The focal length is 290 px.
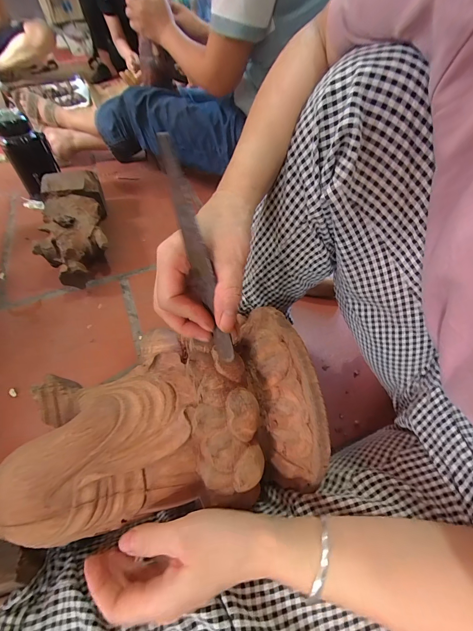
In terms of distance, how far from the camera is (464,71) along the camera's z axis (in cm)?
17.5

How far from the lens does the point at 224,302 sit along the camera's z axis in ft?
0.71

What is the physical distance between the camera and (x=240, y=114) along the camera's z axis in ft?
2.33

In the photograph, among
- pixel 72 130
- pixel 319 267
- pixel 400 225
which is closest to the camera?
pixel 400 225

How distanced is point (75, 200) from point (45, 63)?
4.531 ft

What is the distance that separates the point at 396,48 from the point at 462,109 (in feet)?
0.25

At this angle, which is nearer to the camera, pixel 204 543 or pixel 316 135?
pixel 204 543

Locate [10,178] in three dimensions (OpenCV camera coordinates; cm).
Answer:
(-69.5, -42.1, 87.9)

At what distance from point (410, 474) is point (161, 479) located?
0.25m

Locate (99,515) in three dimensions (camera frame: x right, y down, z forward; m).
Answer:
(-0.116, 0.169, 0.249)

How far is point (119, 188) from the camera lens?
0.86 meters

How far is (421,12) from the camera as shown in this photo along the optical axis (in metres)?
0.18

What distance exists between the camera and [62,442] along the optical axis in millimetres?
231

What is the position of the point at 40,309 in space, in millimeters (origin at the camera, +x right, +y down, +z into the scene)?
(-412, -14, 607)

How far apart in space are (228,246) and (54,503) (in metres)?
0.24

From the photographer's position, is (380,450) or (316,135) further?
(380,450)

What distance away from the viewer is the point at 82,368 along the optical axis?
1.733 ft

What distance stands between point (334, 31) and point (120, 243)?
2.030 feet

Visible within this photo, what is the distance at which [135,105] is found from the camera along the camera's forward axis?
0.69 m

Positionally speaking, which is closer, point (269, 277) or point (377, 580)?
point (377, 580)

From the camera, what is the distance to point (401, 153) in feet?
0.74

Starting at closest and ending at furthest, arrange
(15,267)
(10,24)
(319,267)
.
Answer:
1. (319,267)
2. (15,267)
3. (10,24)

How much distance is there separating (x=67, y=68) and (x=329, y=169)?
2.05m
